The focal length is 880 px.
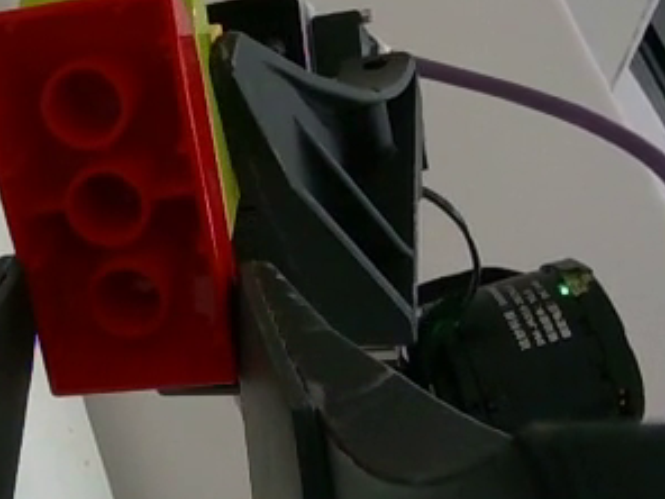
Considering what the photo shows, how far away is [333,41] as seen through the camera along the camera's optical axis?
12.16 inches

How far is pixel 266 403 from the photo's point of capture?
105mm

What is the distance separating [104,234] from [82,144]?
14 mm

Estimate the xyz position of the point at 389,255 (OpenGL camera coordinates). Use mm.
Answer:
(13, -1, -217)

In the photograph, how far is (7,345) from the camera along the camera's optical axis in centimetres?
11.6

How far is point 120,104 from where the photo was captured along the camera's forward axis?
12.3cm

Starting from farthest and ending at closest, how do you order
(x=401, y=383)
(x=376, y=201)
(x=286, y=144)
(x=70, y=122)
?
1. (x=376, y=201)
2. (x=286, y=144)
3. (x=70, y=122)
4. (x=401, y=383)

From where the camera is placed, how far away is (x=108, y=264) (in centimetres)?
12.9

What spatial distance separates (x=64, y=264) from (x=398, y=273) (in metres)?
0.105

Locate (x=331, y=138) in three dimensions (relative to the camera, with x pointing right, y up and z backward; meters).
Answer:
(-0.001, 0.028, -0.226)

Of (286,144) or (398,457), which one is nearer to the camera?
(398,457)

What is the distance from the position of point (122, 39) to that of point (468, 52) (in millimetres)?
758

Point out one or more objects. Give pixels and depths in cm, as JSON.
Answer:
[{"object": "red brick", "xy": [111, 192], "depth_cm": 12.9}]

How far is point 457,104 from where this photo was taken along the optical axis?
843 mm

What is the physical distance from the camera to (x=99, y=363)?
137mm

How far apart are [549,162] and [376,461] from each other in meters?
0.793

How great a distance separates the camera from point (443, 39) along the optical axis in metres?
0.847

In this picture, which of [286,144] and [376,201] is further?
[376,201]
